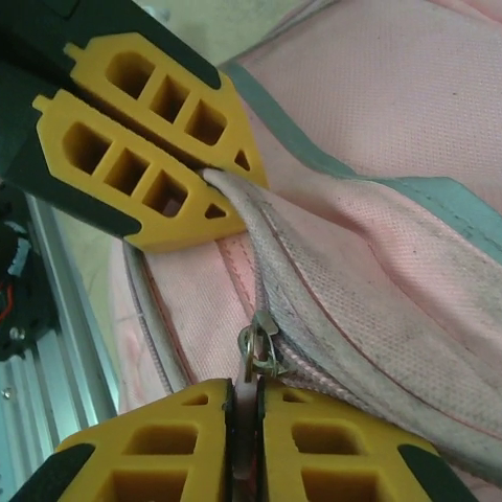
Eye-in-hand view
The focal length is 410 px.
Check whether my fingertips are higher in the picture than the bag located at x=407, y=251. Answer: No.
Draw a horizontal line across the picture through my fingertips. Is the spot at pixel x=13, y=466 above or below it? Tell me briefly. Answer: The spot at pixel x=13, y=466 appears below the fingertips in the picture.
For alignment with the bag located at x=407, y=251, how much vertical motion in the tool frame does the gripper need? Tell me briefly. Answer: Should be 2.8 cm up.
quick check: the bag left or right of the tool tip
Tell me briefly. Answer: I'm going with right.
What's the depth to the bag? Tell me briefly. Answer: Roughly 9.7 cm.
